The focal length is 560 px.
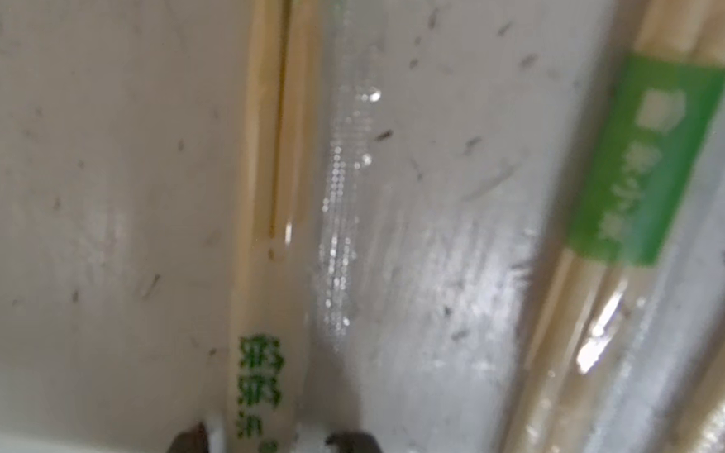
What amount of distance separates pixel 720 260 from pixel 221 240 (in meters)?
0.08

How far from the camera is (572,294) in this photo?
95 millimetres

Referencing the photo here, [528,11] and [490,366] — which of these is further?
[490,366]

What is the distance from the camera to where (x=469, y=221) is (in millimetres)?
87

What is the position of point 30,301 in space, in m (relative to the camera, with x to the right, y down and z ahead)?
(-0.053, 0.011, 0.083)

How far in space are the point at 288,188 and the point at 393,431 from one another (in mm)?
50

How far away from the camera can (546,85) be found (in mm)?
79

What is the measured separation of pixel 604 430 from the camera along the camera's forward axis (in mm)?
109

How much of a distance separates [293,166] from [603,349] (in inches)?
2.35

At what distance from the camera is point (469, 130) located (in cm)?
8.0

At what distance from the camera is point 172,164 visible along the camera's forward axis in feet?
0.25

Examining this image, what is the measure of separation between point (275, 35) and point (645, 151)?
0.05 m

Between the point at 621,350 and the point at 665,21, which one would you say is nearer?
the point at 665,21

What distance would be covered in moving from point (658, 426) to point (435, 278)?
4.9 cm

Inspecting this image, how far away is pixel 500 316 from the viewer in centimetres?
9.6

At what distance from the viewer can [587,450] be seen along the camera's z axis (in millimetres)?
111

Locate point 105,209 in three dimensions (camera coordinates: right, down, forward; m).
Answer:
(-0.038, -0.002, 0.078)

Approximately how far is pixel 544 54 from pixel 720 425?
0.07 meters

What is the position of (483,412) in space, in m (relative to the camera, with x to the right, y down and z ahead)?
(0.020, 0.029, 0.105)

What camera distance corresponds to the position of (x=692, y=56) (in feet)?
0.24
